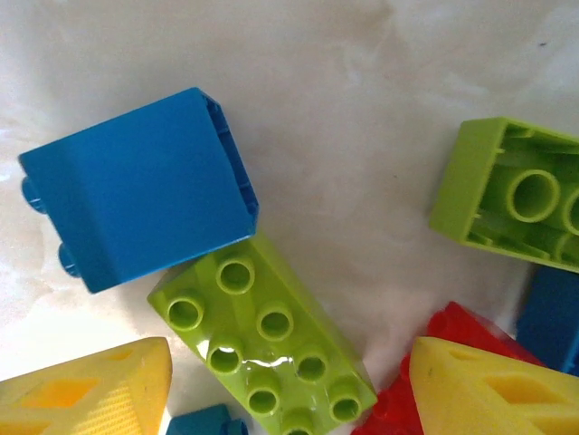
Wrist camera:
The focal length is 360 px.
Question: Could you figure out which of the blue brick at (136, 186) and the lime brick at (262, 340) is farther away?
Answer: lime brick

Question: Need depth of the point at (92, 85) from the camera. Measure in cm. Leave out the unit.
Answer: 9.5

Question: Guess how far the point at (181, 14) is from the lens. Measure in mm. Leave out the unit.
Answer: 93

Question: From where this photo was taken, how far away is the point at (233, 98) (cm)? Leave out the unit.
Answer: 9.9

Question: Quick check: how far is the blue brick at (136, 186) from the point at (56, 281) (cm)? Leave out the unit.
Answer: 5.9

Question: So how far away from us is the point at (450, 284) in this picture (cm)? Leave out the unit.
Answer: 11.5

